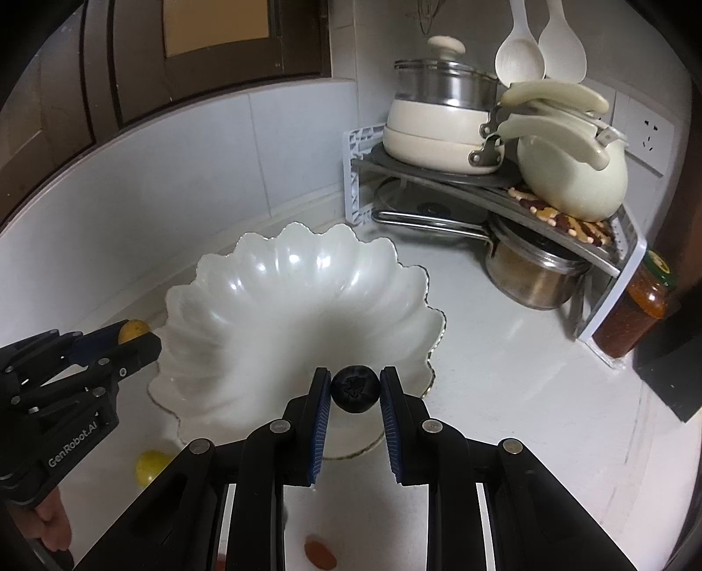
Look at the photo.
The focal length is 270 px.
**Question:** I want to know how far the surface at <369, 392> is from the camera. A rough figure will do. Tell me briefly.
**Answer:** Somewhere near 11cm.

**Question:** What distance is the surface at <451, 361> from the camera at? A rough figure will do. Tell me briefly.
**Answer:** I'd estimate 27cm.

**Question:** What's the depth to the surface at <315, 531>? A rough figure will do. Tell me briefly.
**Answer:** Roughly 16cm.

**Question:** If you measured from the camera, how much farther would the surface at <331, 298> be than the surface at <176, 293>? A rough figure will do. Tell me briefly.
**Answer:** Estimated 7cm.

